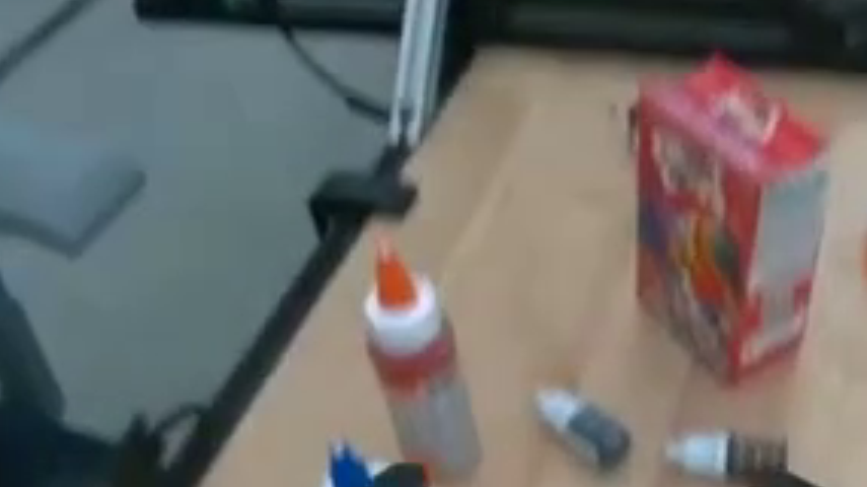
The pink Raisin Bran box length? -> approximately 13.5 cm
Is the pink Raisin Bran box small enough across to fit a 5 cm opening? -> nope
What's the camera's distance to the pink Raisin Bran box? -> approximately 37.2 cm
